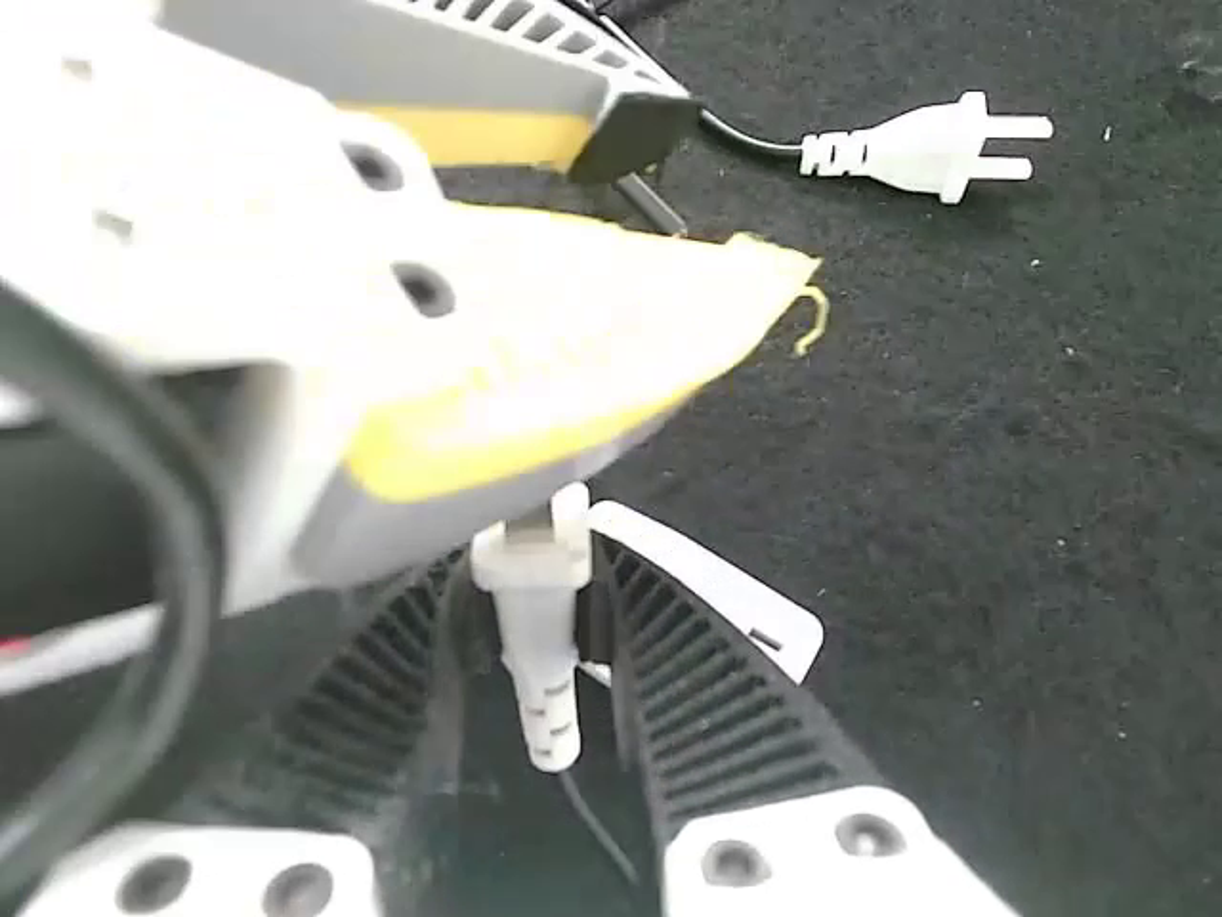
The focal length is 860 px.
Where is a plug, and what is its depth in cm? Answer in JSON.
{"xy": [923, 151], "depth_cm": 19.6}
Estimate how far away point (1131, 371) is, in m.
0.198
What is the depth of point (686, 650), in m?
0.103
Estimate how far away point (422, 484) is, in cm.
6.1
